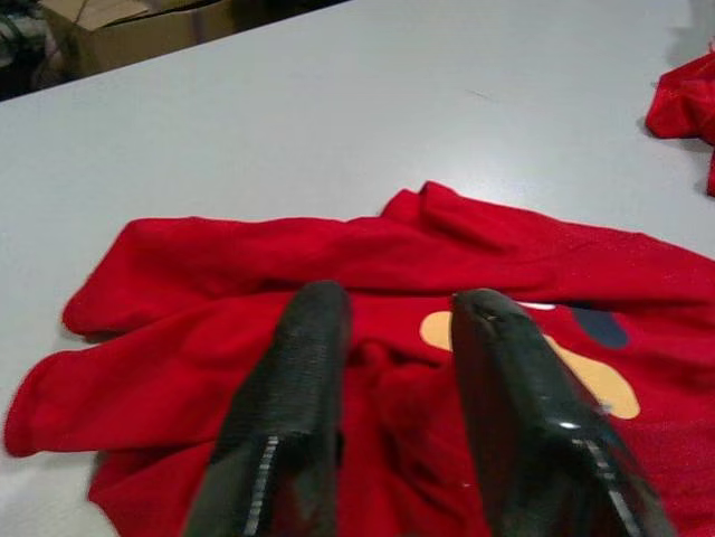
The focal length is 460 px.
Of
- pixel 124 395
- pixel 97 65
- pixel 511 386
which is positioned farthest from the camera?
pixel 97 65

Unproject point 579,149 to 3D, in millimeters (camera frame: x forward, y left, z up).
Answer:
(328, -157, 86)

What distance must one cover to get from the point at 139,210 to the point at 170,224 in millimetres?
83

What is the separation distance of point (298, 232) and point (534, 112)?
0.873ft

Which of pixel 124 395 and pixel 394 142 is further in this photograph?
pixel 394 142

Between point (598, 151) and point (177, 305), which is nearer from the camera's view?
point (177, 305)

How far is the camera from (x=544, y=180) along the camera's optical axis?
29.8 centimetres

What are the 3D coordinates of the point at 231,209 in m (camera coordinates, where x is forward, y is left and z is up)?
(0.267, 0.076, 0.034)

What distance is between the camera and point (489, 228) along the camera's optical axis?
0.236m

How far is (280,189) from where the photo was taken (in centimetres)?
28.3

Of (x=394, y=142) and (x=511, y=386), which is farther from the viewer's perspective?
(x=394, y=142)

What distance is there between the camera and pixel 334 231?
0.636 feet

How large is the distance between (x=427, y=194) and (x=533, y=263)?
0.076 meters

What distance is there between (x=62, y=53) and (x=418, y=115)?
43.06 inches

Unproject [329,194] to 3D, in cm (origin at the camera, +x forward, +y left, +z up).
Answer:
(28.0, 2.0, 4.5)

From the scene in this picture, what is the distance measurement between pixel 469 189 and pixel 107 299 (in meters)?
0.210

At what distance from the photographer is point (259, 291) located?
0.187 metres

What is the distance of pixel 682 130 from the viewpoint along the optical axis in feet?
1.113

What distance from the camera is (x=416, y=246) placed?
0.205 metres

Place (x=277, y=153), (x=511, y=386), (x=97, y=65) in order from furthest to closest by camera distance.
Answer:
(x=97, y=65), (x=277, y=153), (x=511, y=386)

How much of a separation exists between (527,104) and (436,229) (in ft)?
0.667

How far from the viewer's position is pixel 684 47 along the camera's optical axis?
1.541 ft

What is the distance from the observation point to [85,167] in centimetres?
29.6
